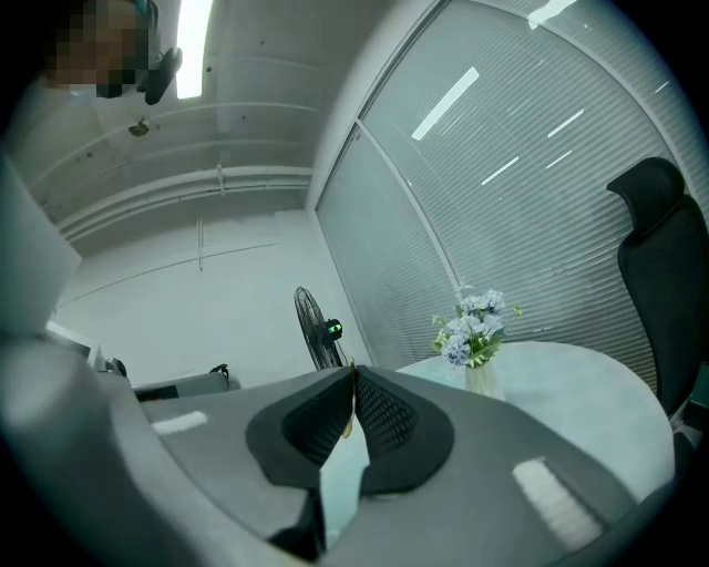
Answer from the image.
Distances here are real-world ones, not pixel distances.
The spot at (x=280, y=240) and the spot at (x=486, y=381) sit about 2.0 metres from each other.
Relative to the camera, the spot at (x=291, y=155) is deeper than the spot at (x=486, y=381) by 1.8 metres.
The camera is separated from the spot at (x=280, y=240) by 1.8 metres.
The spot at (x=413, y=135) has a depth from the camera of 0.7 metres.
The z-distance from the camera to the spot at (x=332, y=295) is 1.8 metres.
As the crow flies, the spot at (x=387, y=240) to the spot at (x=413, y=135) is 0.6 metres.
